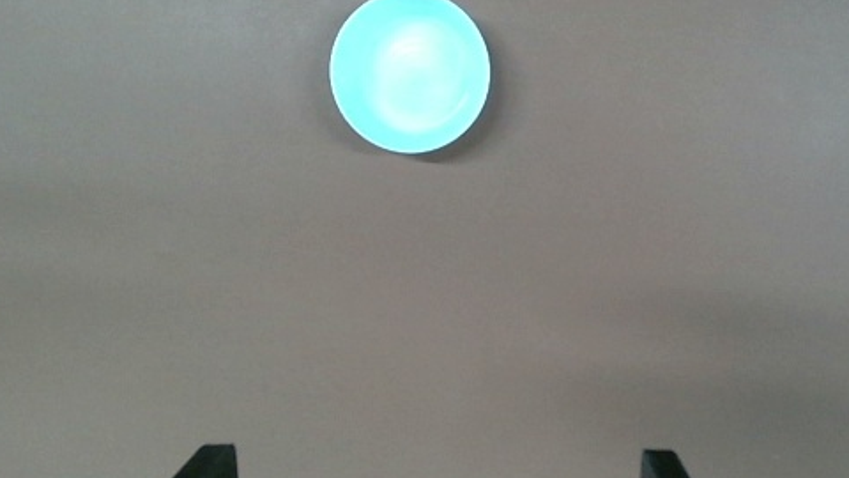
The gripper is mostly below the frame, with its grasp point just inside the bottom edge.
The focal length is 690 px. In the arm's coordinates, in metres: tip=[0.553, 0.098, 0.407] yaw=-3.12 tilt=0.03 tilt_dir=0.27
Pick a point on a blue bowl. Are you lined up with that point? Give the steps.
Blue bowl: at (409, 62)
Spot straight below the gripper: (487, 226)
Error right in the image ≈ -0.061 m
Error up in the image ≈ 0.134 m
Image right, in the arm's axes = (cos(yaw), sin(yaw)) = (cos(-3.12), sin(-3.12)) = (-1.000, -0.022)
Image up, in the arm's axes = (-sin(yaw), cos(yaw)) = (0.022, -1.000)
Move = error right × image right + error up × image up = -0.061 × (-1.000, -0.022) + 0.134 × (0.022, -1.000) = (0.064, -0.133) m
Target = tip + move = (0.553, 0.098) + (0.064, -0.133) = (0.617, -0.035) m
Length of the move = √(0.064² + (-0.133)²) = 0.148 m
Lined up (within 0.02 m)? 0.148 ≥ 0.02, so no
